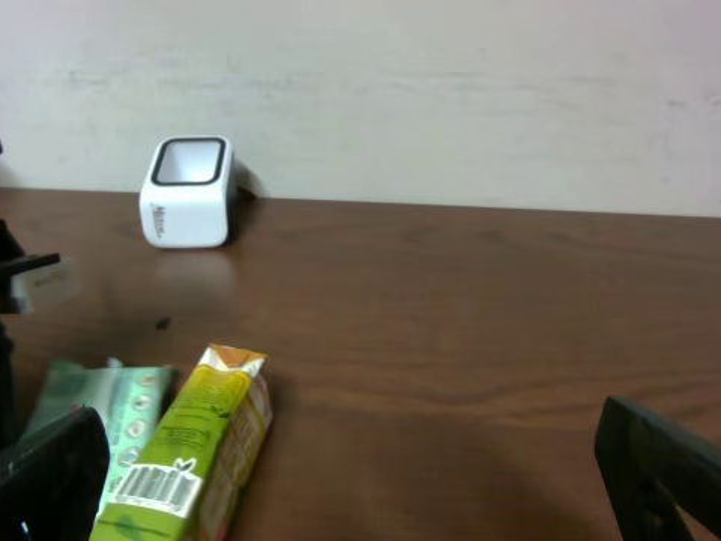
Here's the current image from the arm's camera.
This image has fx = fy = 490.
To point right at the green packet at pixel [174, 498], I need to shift 71 millimetres left and 102 millimetres down.
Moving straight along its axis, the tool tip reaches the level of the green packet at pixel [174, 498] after 73 millimetres.
